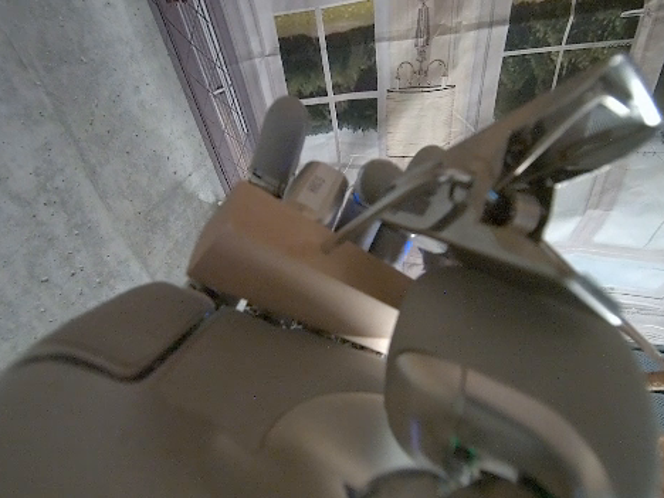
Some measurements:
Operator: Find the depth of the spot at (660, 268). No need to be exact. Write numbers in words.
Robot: Fifty-seven centimetres
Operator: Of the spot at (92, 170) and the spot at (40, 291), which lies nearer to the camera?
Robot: The spot at (40, 291)
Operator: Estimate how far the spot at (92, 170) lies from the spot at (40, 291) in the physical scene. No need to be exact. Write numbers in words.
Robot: Twenty centimetres
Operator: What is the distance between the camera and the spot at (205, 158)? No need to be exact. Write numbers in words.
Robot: Eighty-five centimetres
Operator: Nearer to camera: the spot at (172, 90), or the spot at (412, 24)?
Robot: The spot at (412, 24)
